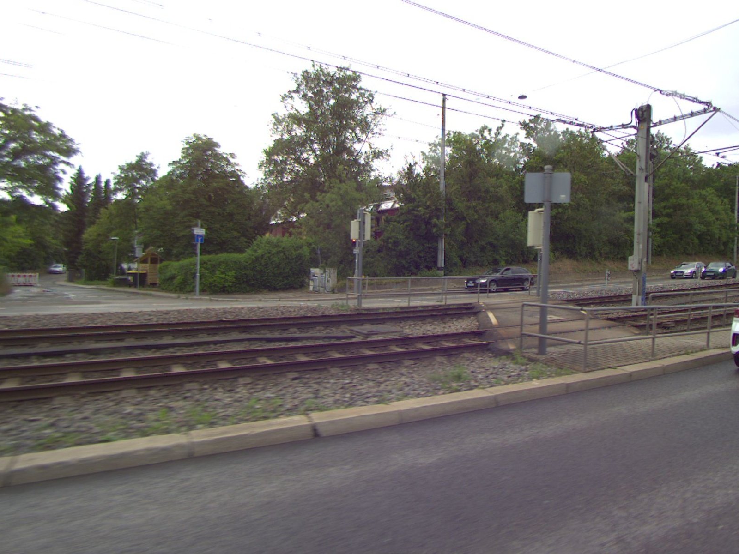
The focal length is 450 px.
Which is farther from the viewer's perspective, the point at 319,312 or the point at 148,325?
the point at 319,312

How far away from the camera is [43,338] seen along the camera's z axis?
8.56 metres

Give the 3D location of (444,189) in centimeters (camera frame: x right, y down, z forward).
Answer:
(491, -546, 2929)

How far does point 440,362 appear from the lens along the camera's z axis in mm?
7254

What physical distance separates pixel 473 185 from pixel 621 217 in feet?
69.8

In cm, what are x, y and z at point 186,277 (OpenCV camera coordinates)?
(-1107, 2, 2847)

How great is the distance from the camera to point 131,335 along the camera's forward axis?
9121 mm

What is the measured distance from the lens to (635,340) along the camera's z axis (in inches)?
331

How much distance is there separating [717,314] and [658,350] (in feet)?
4.42

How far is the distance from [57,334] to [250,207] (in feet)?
115

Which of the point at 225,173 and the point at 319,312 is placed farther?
the point at 225,173

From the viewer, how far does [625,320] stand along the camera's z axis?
10956 mm

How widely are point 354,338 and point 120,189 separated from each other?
136 ft

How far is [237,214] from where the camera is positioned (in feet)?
115

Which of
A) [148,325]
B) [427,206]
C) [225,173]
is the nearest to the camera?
[148,325]

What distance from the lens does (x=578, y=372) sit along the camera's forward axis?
6.21 m

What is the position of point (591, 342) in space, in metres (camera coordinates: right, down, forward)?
(4.10, 1.17, 8.13)

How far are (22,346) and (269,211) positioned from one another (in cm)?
3269

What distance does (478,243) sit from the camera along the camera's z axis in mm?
32548

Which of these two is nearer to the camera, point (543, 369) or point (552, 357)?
point (543, 369)

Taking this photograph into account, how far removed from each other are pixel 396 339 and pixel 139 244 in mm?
30959

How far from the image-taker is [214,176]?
3427cm

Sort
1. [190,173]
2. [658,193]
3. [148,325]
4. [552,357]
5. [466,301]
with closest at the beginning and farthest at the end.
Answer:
[552,357], [148,325], [466,301], [190,173], [658,193]
